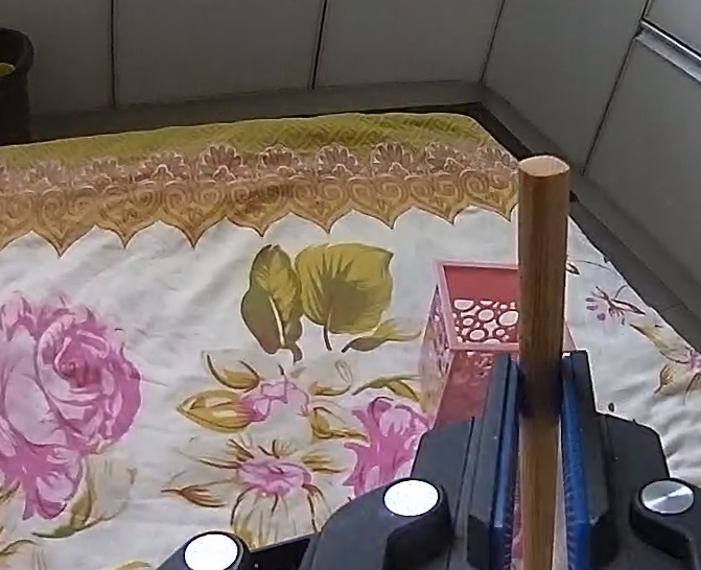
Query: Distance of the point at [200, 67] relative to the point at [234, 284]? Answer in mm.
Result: 754
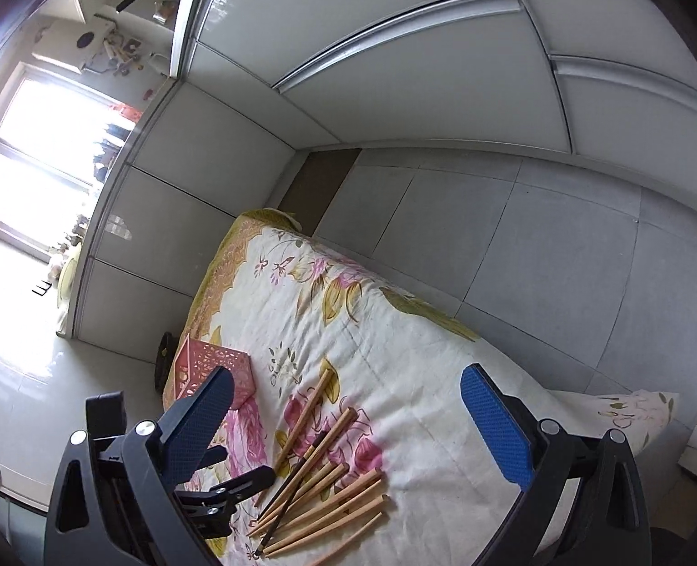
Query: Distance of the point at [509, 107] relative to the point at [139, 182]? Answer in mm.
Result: 1192
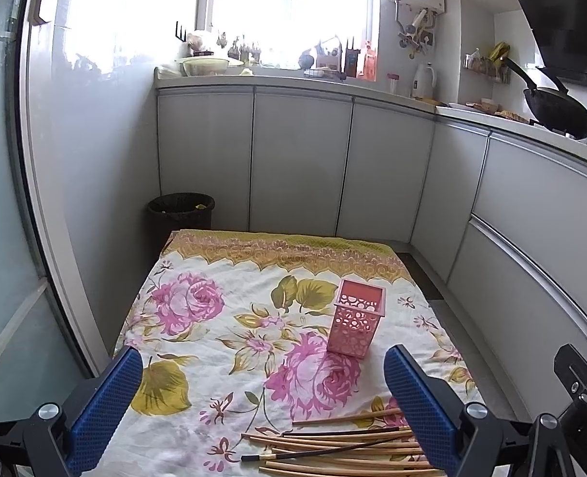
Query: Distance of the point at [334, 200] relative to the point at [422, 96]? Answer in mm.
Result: 914
